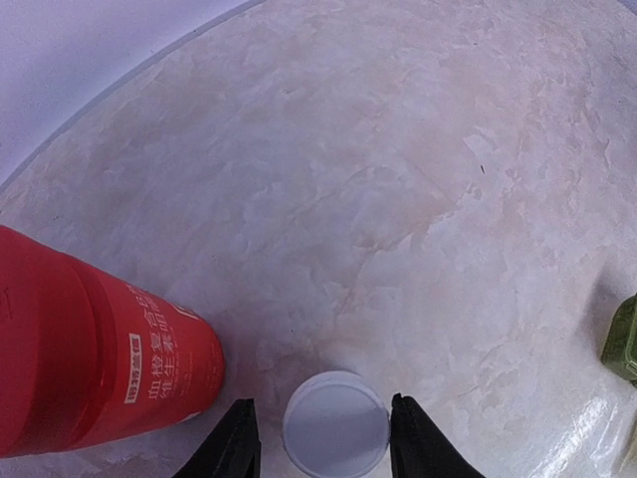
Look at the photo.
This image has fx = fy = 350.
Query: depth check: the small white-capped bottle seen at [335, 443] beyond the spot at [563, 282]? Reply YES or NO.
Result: NO
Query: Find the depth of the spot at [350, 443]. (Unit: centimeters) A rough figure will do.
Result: roughly 8 cm
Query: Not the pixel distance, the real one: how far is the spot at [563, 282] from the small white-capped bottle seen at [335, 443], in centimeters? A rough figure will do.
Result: roughly 14 cm
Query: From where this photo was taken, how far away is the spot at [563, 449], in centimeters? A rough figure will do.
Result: roughly 12 cm
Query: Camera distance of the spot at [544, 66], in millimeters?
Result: roughly 203 mm
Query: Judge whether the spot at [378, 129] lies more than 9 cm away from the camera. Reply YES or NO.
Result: YES
